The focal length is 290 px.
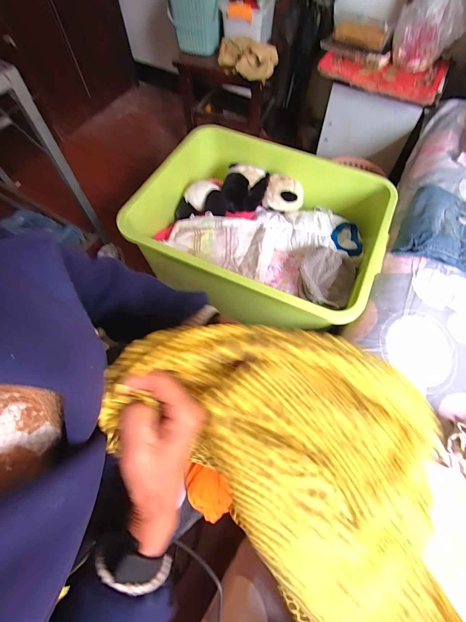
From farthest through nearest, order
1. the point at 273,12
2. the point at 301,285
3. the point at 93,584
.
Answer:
the point at 273,12, the point at 301,285, the point at 93,584

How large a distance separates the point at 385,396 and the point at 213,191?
0.760m

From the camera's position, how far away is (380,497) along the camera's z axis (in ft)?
0.804

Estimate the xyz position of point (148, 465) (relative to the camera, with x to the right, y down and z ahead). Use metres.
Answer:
(-0.064, 0.118, 0.218)

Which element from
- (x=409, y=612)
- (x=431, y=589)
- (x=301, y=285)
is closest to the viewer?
(x=409, y=612)

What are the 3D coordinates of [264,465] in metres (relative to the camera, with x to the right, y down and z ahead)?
(0.028, 0.134, 0.245)

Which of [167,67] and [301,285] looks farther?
[167,67]

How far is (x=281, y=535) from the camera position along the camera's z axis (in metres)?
0.240

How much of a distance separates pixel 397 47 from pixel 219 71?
1.881 feet

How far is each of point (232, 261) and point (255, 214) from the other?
0.660ft

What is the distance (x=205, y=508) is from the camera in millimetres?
400

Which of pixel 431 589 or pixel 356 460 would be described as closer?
pixel 356 460

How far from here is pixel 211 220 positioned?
2.728 feet

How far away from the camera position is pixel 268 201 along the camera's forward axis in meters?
0.859

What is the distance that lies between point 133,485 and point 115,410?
5.8 centimetres

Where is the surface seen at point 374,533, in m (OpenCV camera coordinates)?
(0.135, 0.211, 0.265)

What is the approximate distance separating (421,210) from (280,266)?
36.5 cm

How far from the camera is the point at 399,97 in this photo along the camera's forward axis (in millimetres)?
901

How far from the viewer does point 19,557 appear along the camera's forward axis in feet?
0.499

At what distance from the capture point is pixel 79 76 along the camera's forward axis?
1433mm

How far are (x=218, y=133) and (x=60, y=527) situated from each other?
0.955 metres

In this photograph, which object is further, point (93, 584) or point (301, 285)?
point (301, 285)

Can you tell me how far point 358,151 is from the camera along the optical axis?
109.0 centimetres
